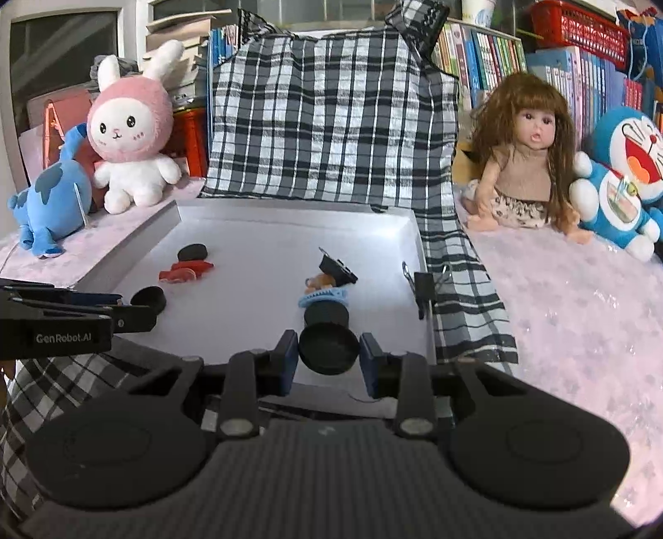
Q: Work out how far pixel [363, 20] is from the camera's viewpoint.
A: 0.58 meters
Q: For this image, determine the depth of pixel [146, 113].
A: 0.38 meters
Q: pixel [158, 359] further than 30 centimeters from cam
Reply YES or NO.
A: NO
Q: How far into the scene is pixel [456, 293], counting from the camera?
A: 0.26 meters
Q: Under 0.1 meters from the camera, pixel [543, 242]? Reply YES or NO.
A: NO
